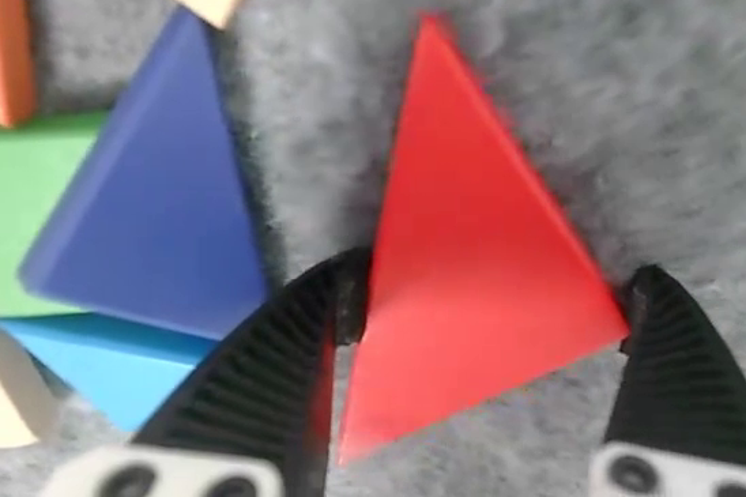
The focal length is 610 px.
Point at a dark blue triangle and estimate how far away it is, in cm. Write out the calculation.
Pixel: (157, 198)
Opposite edges: (95, 143), (258, 239)
Apparent size = sqrt((258 - 95)^2 + (239 - 143)^2) = 189 px
Physical size: about 3.1 cm
Depth = focal length * physical size / apparent size = 610 * 3.1 / 189 = 10.0 cm
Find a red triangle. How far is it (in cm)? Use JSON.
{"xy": [467, 264], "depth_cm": 11.3}
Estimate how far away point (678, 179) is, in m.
0.106
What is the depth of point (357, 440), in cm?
13.6
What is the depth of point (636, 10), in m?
0.093
